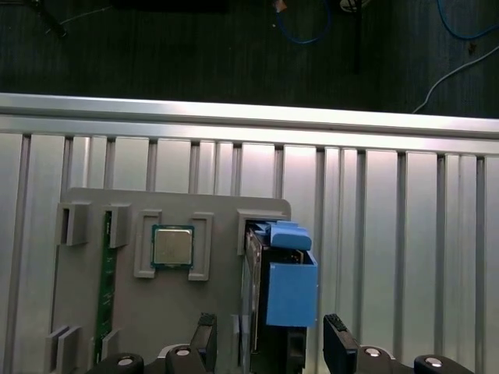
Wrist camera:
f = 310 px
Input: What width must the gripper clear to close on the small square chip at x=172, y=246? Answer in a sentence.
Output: Edge to edge, the small square chip at x=172, y=246 spans 3.5 centimeters.
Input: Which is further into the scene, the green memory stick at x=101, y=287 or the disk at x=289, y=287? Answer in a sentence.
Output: Between the disk at x=289, y=287 and the green memory stick at x=101, y=287, the one that lies farther from the camera is the green memory stick.
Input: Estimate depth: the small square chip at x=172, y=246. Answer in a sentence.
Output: The z-distance from the camera to the small square chip at x=172, y=246 is 26.4 centimeters.
